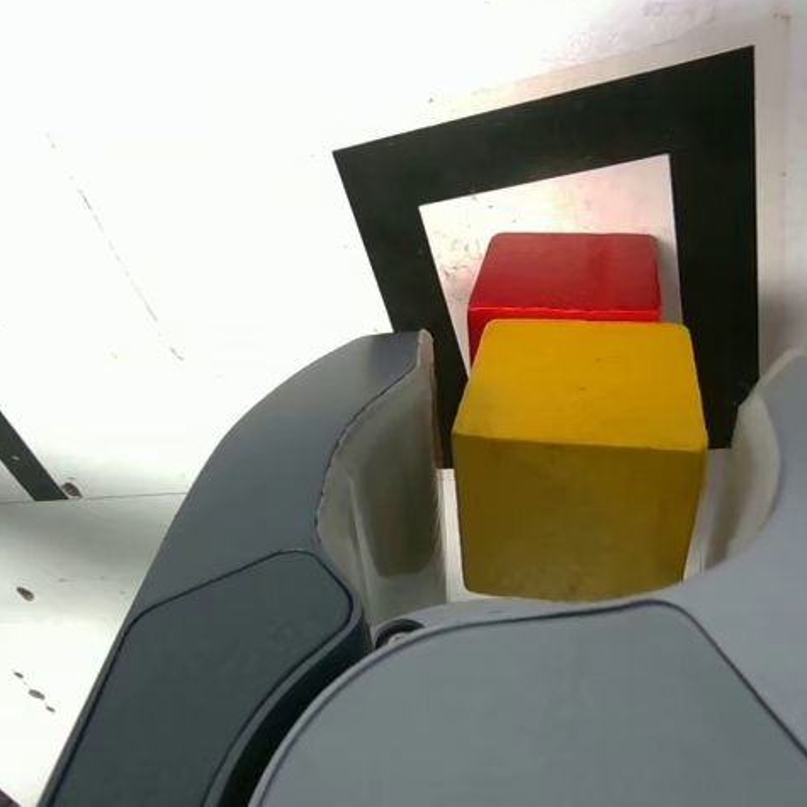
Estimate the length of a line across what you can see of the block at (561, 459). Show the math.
Real size ~ 4.0 cm
Edges: (453, 456), (703, 464)
Size in pixels = sqrt((703 - 453)**2 + (464 - 456)**2) = 250 px
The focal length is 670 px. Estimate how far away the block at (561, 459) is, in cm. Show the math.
Depth = focal length * real size / size in pixels = 670 * 4.0 / 250 = 10.7 cm
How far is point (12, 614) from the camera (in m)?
0.35
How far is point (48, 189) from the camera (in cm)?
19.3
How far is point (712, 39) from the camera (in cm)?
13.6
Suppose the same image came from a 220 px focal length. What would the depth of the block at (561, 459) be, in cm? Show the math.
Depth = focal length * real size / size in pixels = 220 * 4.0 / 250 = 3.5 cm
